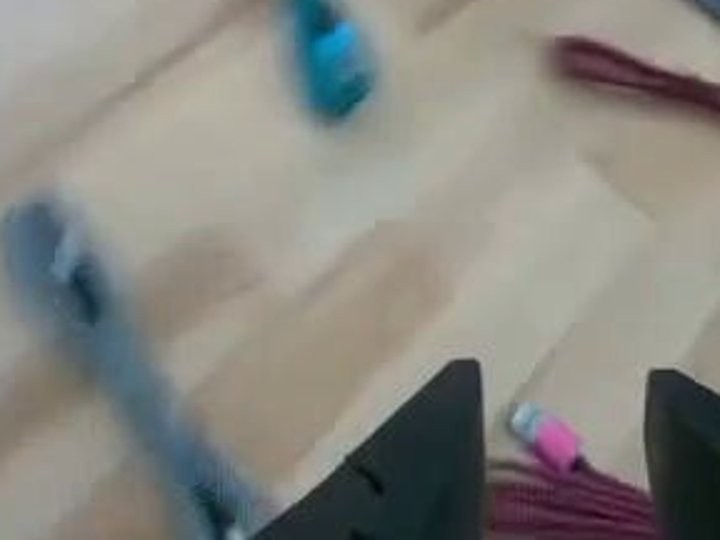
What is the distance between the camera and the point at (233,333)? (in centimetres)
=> 30.1 cm
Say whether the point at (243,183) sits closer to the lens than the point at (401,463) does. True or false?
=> false
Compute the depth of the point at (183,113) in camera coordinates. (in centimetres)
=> 32.4 cm
